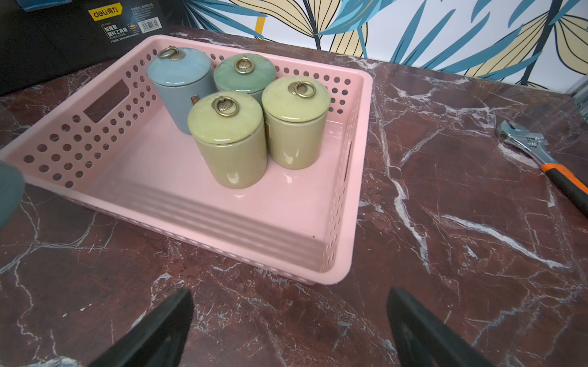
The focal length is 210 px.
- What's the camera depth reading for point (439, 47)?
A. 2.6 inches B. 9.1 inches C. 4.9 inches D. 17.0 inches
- D
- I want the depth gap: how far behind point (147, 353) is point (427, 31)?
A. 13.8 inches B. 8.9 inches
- A
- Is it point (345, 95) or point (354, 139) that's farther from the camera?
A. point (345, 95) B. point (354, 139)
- A
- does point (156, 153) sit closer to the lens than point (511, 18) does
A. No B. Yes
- B
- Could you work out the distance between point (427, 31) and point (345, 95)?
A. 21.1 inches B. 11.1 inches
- B
